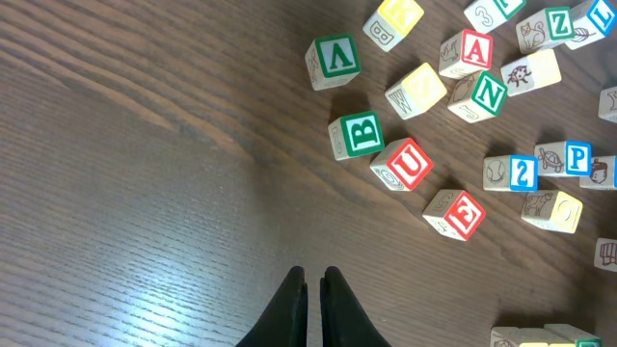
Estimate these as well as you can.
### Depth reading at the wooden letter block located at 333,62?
227 millimeters.

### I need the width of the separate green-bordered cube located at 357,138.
39 millimeters.

